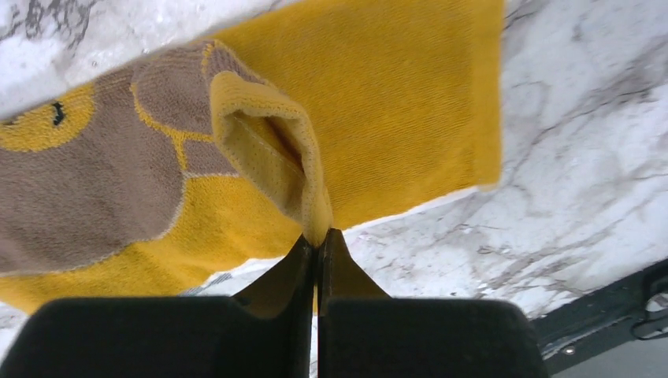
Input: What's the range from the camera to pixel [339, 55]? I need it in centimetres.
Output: 15.7 cm
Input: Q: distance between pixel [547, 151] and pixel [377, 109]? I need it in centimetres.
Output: 12.3 cm
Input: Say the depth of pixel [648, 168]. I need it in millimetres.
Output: 241 mm
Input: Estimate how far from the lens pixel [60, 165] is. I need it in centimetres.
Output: 16.0 cm
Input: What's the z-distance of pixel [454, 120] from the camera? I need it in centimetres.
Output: 18.5 cm
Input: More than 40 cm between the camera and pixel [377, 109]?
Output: Nope
